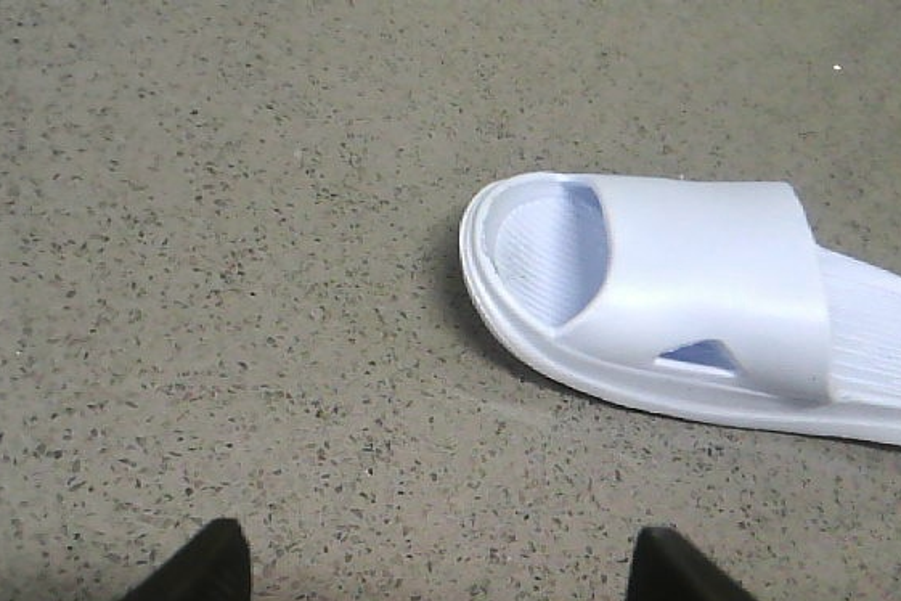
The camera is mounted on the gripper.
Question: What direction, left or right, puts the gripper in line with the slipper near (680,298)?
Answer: Right, that's it.

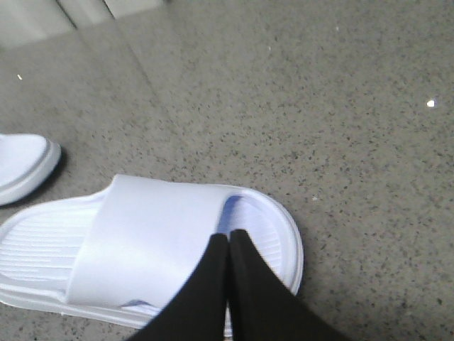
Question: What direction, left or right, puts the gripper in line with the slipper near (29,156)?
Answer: Left, that's it.

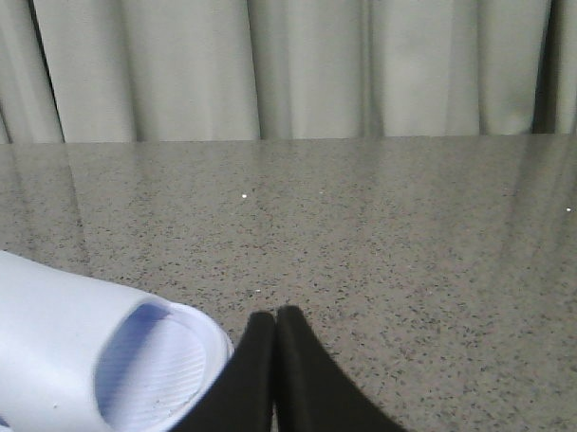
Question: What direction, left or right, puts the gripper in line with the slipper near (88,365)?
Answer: Left, that's it.

